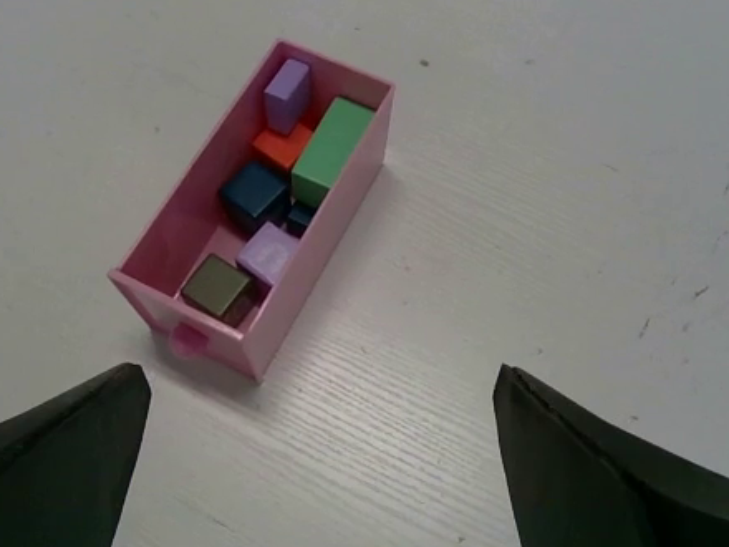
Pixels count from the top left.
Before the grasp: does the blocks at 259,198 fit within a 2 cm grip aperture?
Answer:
No
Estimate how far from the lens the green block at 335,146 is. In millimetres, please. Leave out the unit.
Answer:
363
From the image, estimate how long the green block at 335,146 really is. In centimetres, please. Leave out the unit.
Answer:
6.5
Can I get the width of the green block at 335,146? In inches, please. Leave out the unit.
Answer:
0.9
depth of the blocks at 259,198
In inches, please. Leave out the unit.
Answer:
14.4
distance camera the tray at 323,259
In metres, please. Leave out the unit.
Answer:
0.375
